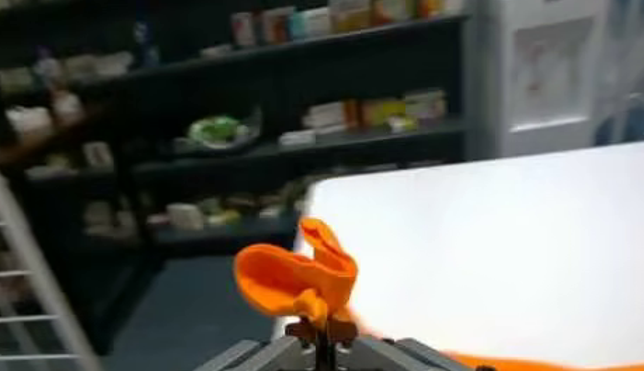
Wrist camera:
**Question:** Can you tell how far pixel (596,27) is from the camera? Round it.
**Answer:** 5 ft

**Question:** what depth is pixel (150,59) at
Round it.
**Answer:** 6 ft

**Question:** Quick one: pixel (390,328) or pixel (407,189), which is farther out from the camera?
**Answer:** pixel (407,189)

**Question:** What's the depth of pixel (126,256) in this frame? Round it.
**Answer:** 7 ft

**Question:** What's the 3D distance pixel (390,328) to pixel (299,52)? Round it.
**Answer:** 5 ft

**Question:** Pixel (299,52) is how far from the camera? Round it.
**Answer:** 6 ft

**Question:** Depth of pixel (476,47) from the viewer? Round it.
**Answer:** 6 ft

